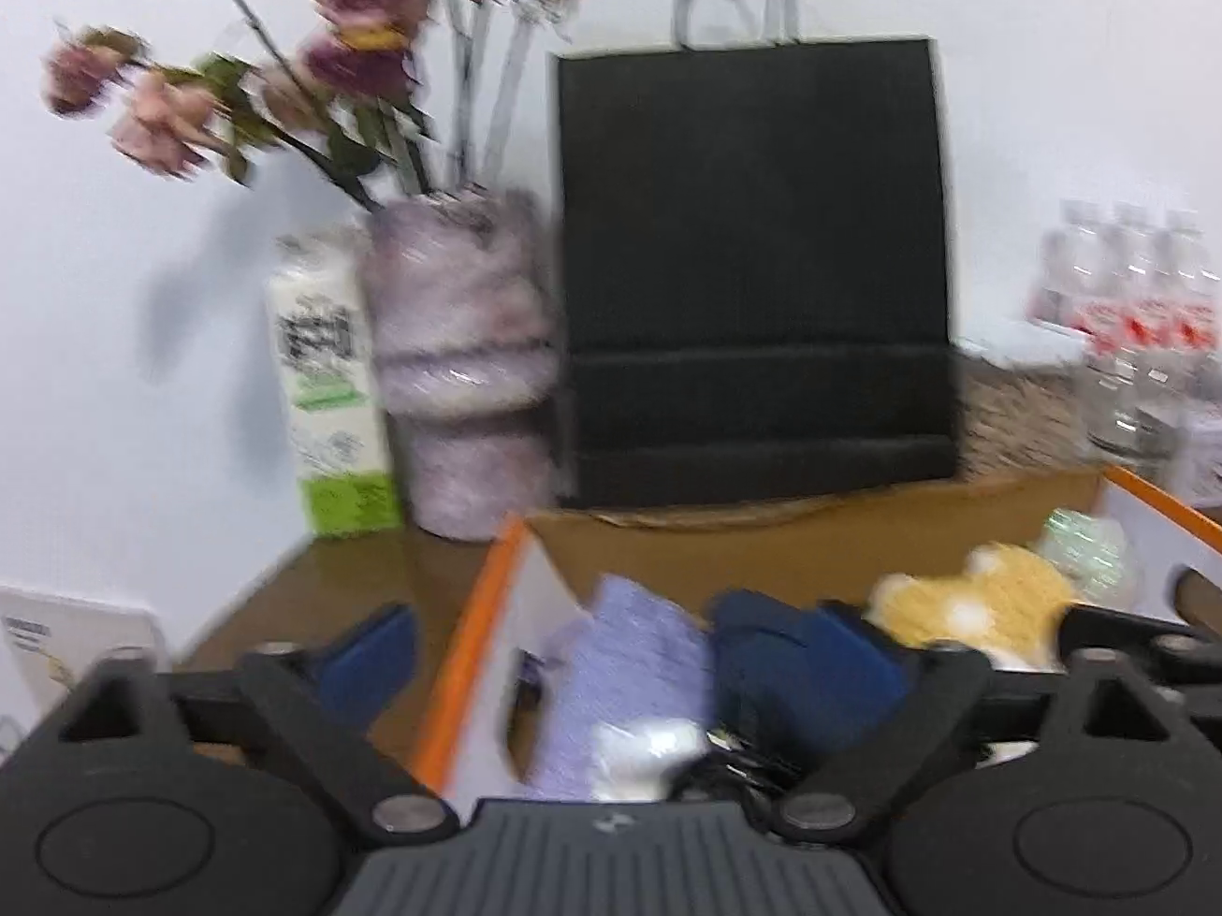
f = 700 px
The picture puts the mottled purple vase at a depth of 450 mm.
Width-wise, the mottled purple vase comes in at 124 mm.
The camera is separated from the cardboard box at 806,552 by 342 mm.
Measured point to point, the cardboard box at 806,552 and the mottled purple vase at 468,366 are 245 mm apart.
